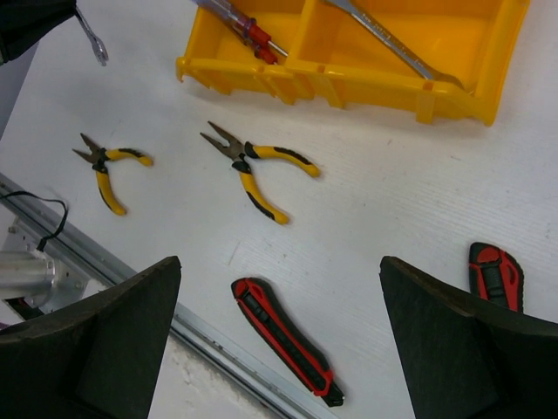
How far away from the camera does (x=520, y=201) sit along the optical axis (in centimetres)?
29.2

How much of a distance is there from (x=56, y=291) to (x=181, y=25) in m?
0.412

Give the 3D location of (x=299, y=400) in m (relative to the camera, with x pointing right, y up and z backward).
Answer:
(0.017, -0.192, -0.348)

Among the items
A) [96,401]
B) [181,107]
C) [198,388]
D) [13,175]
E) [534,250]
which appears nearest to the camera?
[96,401]

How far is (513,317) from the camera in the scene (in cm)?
8.0

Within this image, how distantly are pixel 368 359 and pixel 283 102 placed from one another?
284mm

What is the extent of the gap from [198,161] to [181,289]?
0.159 meters

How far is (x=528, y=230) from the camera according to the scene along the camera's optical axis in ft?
0.941

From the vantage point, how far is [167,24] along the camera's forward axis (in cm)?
47.7

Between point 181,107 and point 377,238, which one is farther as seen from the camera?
point 181,107

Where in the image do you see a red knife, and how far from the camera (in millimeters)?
(283, 335), 343 millimeters

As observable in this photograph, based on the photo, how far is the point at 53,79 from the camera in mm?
562

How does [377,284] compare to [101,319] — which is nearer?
[101,319]

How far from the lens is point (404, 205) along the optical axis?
32.8 cm

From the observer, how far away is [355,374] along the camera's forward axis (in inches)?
12.88

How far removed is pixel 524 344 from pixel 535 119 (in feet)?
1.023

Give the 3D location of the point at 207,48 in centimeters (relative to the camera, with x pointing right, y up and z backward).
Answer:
(-9.2, 19.9, -41.6)

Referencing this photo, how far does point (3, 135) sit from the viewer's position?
23.64 inches
